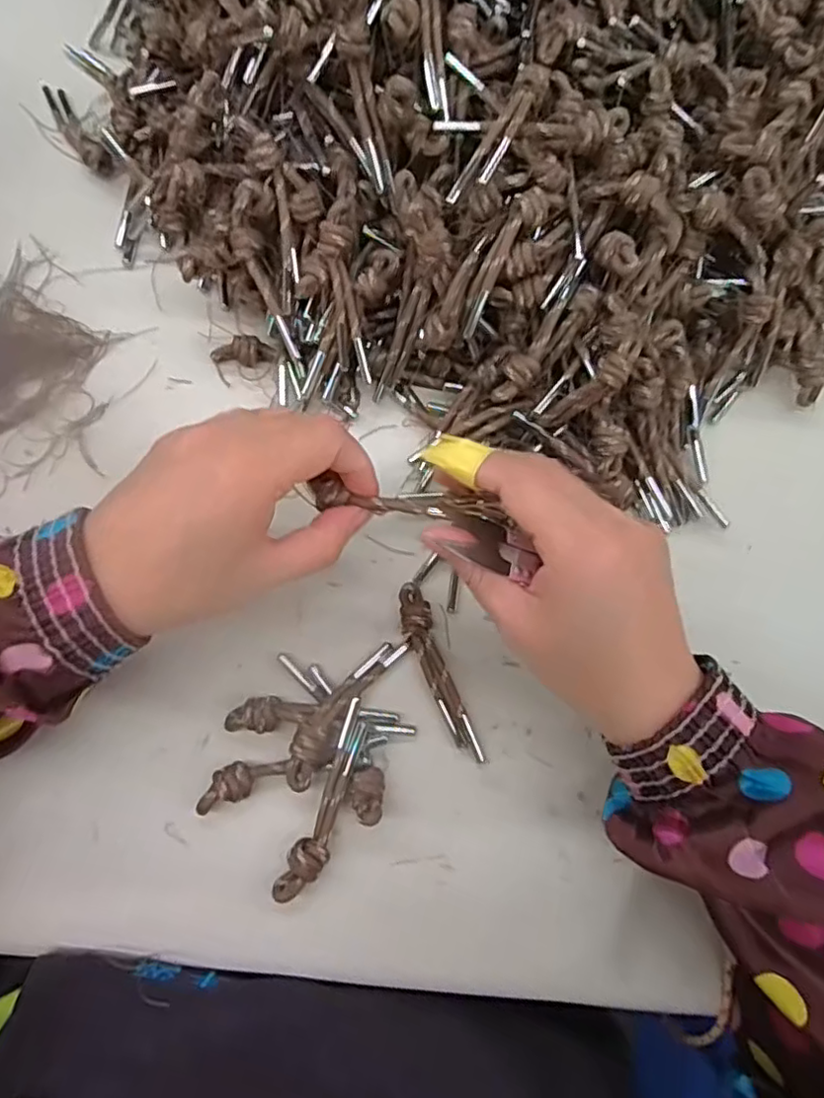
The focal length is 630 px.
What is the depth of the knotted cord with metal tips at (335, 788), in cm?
28.5
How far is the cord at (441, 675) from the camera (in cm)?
30.9
